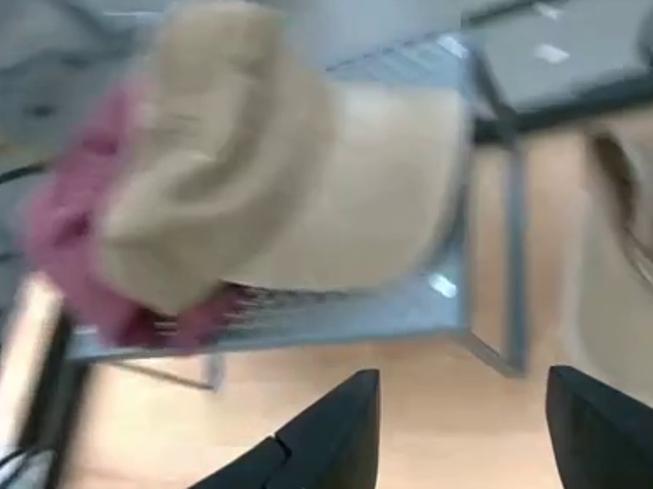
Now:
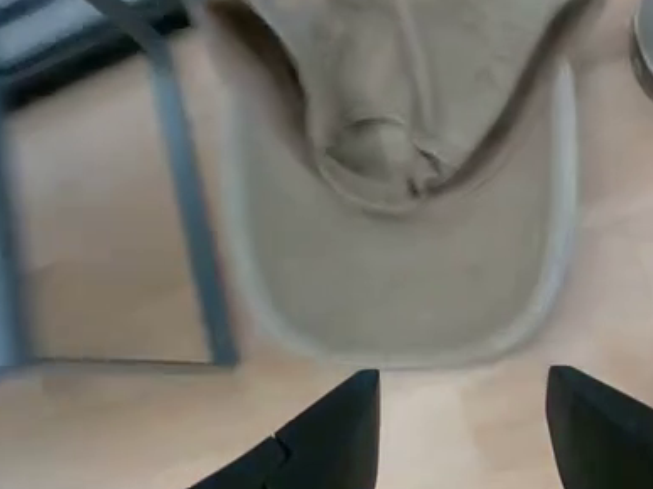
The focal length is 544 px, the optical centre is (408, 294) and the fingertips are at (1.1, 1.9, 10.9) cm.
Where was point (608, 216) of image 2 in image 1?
out of view
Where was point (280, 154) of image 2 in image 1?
[608, 239]
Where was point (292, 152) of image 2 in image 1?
[615, 239]
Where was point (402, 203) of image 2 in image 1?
out of view
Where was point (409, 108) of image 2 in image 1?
out of view
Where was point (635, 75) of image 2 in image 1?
out of view
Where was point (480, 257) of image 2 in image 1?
out of view
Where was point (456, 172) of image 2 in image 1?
out of view
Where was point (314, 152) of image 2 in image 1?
[628, 242]
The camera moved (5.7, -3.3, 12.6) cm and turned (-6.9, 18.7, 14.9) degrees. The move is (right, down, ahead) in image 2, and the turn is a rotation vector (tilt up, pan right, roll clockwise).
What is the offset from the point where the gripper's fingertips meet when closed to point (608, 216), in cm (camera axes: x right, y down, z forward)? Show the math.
Match in image 1: out of view, so can't triangulate
Depth by eye: about 27.1 cm
Right of the camera = (x - centre x) * depth / focal length = (608 - 408) * 27.1 / 544 = 10.0 cm
Down from the camera = (y - centre y) * depth / focal length = (216 - 294) * 27.1 / 544 = -3.9 cm
Offset = (right, down, depth) - fingertips = (10.0, -3.9, 27.1) - (1.1, 1.9, 10.9) = (8.9, -5.8, 16.2) cm
Between the fingers? no
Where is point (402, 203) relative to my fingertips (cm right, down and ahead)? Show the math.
Match in image 1: out of view, so can't triangulate
Depth by eye: about 28.2 cm
Right of the camera = (x - centre x) * depth / focal length = (402 - 408) * 28.2 / 544 = -0.3 cm
Down from the camera = (y - centre y) * depth / focal length = (203 - 294) * 28.2 / 544 = -4.7 cm
Offset = (right, down, depth) - fingertips = (-0.3, -4.7, 28.2) - (1.1, 1.9, 10.9) = (-1.4, -6.6, 17.3) cm
Between the fingers? no
